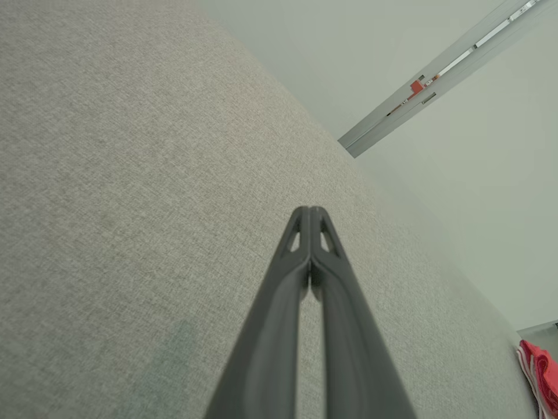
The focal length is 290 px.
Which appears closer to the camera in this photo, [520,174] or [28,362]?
[28,362]

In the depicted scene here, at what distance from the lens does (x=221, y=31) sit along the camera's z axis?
0.368m

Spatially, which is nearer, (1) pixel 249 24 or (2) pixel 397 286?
(2) pixel 397 286

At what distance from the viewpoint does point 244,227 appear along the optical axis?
0.704 feet

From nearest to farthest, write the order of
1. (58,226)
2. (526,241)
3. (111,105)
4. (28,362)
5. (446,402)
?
(28,362)
(58,226)
(111,105)
(446,402)
(526,241)

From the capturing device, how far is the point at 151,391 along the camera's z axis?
0.140 meters

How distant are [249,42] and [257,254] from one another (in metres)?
0.632

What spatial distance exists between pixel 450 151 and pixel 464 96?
0.455 ft

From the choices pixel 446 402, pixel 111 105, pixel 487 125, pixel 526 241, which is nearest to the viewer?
pixel 111 105

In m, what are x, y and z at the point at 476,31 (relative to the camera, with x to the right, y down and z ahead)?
(0.402, -0.363, 0.522)

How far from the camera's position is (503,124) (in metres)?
0.610

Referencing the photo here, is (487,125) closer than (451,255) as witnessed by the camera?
Yes

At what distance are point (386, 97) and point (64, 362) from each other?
71.7 cm

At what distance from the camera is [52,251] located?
14.0 cm

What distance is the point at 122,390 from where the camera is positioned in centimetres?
13.4

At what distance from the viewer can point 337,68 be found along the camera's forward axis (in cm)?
64.7

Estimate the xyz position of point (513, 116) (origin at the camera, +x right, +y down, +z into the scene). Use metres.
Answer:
(0.542, -0.216, 0.594)

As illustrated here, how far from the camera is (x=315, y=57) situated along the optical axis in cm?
64.5

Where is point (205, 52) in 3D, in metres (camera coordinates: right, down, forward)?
(-0.081, -0.173, 0.310)

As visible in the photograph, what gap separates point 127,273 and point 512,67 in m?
0.773

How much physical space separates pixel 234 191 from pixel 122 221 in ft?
0.275

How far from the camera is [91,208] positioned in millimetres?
158

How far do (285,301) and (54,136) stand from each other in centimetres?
17.3
